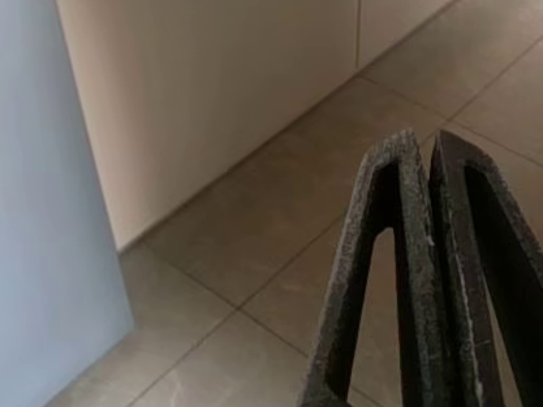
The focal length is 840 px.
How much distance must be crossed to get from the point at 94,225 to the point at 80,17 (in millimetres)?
258

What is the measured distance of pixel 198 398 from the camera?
1216 millimetres

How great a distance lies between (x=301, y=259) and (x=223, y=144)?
0.224m

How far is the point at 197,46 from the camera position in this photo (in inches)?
47.28

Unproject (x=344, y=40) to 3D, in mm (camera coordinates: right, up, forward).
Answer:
(133, 292, 1492)

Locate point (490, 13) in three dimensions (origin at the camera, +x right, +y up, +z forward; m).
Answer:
(0.487, 0.423, 1.822)

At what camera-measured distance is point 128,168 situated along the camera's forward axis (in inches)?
48.01

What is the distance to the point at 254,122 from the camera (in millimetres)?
1396

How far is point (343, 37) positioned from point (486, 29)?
46.4 centimetres

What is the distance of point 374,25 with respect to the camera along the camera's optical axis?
5.097ft

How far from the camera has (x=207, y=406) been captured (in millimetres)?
1205

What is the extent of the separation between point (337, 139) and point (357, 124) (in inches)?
2.25

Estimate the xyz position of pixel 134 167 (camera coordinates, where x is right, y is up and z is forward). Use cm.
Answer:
(-19.2, 5.3, 122.9)

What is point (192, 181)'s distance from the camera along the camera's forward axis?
1346 mm

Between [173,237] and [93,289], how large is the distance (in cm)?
28.3

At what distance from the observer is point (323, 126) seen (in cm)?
159.1

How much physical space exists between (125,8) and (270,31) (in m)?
0.302

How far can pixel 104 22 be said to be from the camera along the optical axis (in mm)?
1056
